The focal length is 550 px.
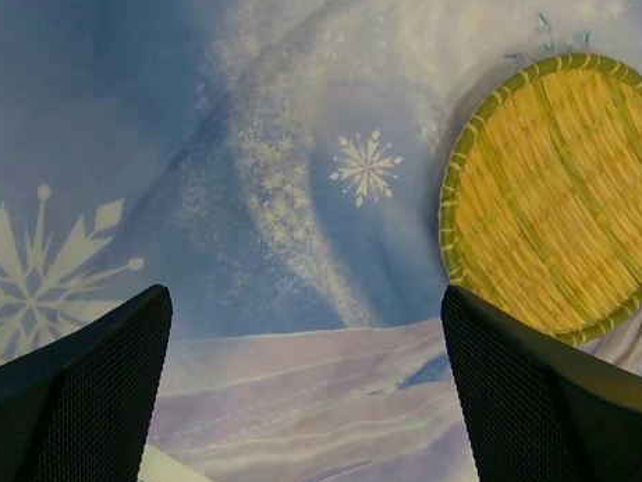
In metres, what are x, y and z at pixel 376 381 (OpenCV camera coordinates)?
(0.033, 0.084, 0.329)

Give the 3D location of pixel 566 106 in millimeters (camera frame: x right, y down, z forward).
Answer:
(145, -79, 321)

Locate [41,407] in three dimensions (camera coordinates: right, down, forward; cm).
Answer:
(-4.2, 2.5, 8.1)

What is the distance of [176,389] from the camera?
0.976 feet

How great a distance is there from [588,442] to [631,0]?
13.69 inches

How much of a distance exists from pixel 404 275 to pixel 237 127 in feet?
0.419

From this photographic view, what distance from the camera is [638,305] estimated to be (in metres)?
0.356

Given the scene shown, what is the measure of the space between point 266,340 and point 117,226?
0.101 m

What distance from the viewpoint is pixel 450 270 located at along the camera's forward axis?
31.2 cm

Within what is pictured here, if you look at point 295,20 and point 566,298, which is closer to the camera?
point 295,20

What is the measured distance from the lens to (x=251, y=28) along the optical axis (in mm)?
274

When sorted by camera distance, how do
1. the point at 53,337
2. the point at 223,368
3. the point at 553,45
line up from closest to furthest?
the point at 53,337
the point at 223,368
the point at 553,45

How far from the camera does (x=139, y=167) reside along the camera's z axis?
0.271 metres

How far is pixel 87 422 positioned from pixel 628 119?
34.9cm

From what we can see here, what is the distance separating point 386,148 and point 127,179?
139 millimetres

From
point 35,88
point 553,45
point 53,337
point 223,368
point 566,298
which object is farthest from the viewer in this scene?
point 566,298

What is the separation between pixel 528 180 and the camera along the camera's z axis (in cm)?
32.7

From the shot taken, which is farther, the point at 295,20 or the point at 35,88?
the point at 295,20

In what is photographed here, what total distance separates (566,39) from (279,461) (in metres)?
0.304

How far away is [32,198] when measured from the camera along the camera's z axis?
0.853ft

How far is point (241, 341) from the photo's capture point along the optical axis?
0.302 meters

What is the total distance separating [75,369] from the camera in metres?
0.093

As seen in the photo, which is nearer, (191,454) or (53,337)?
(53,337)
